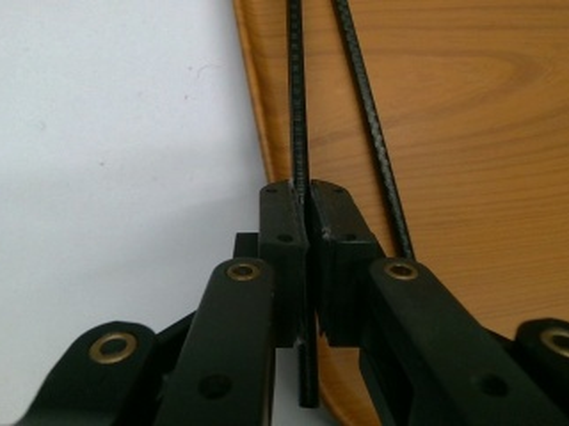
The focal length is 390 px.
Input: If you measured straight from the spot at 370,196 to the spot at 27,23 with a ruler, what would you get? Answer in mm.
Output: 142 mm.
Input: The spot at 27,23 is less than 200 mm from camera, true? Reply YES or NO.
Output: YES.
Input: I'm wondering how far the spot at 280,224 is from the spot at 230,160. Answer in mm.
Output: 60 mm.
